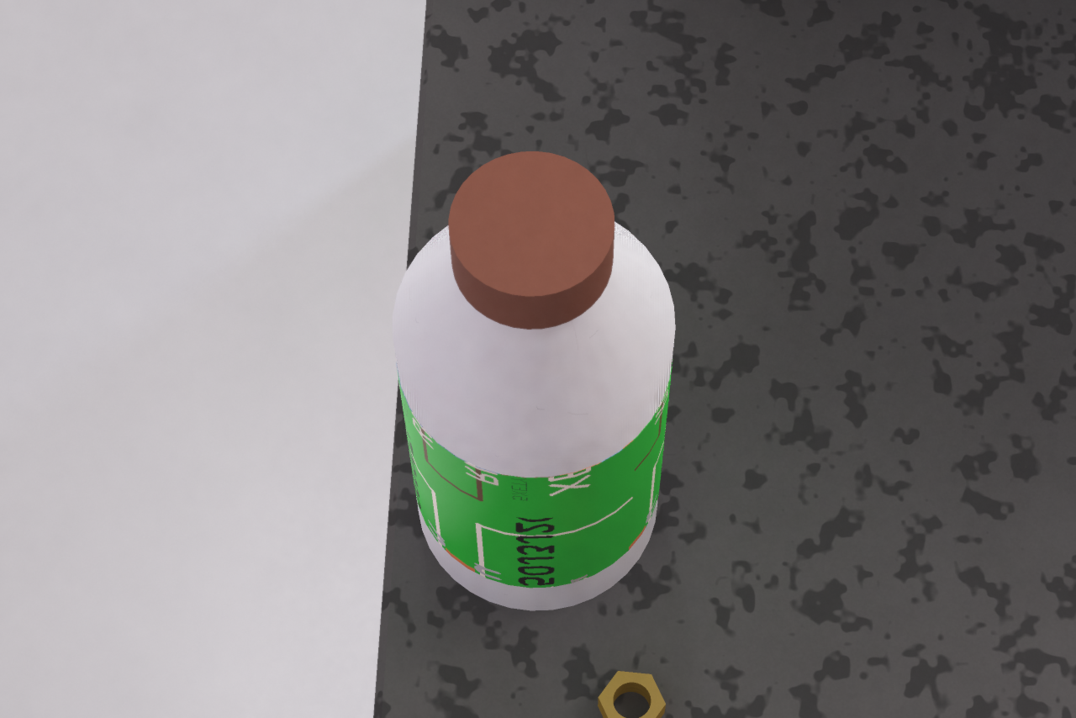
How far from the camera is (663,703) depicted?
49.5cm

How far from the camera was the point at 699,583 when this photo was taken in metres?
0.514

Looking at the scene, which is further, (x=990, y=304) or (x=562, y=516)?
(x=990, y=304)

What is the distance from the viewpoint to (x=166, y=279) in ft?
4.826

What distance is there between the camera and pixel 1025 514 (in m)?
0.521

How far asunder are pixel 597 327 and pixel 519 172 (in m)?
0.033

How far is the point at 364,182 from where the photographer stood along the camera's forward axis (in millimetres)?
1502

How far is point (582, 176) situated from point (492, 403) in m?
0.047

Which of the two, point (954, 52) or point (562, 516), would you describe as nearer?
point (562, 516)

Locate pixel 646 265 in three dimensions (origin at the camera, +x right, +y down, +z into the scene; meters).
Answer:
(0.021, -0.018, 0.441)

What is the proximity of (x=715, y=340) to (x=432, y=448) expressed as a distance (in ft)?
0.366

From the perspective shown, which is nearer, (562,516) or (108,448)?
(562,516)

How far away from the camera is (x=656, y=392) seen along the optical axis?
1.441ft

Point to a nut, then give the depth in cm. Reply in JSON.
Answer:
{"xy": [631, 684], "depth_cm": 49.9}

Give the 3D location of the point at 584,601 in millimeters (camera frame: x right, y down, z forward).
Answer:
(11, 55, 513)

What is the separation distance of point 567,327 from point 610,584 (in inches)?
4.37

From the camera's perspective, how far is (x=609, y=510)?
1.543 ft

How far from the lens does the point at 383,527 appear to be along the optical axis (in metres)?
1.394
